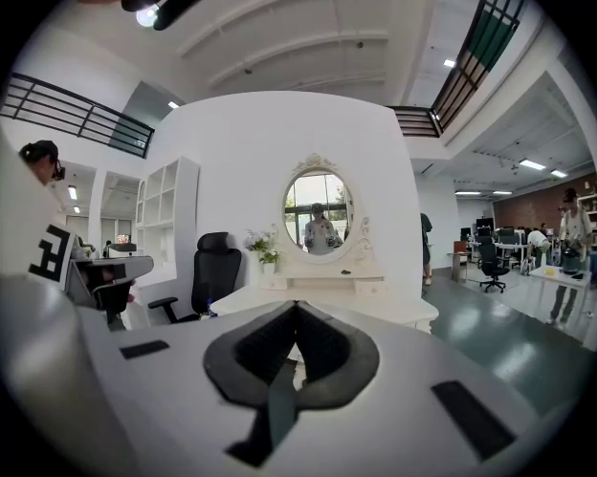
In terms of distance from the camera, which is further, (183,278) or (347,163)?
(183,278)

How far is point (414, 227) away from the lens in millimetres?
780

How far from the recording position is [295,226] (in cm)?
94.8

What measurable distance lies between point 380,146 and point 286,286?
1104 mm

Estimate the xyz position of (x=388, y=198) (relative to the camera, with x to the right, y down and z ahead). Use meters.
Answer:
(0.572, -0.251, 0.804)

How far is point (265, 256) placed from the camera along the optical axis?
0.859 metres

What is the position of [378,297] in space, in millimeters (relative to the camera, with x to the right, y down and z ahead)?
(398, 299, 642)

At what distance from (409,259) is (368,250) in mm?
296

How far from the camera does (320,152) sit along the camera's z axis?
88.1 centimetres

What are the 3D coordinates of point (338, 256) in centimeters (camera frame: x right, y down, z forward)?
(24.1, 11.2, 85.8)

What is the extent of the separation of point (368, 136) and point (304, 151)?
0.471 meters

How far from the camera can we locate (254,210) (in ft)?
3.280

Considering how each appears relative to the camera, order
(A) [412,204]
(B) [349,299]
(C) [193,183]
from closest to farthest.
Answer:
(B) [349,299], (A) [412,204], (C) [193,183]

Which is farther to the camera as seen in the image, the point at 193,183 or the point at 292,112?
the point at 193,183

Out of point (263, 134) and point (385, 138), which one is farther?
point (263, 134)

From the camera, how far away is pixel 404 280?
31.14 inches

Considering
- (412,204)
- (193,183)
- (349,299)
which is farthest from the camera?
(193,183)

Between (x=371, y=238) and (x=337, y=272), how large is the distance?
29.9cm

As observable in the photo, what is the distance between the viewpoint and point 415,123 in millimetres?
1871

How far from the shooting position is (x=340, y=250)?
0.855 metres

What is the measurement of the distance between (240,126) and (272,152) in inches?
21.80

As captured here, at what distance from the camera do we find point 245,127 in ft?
3.520

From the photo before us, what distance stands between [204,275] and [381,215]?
137.5cm
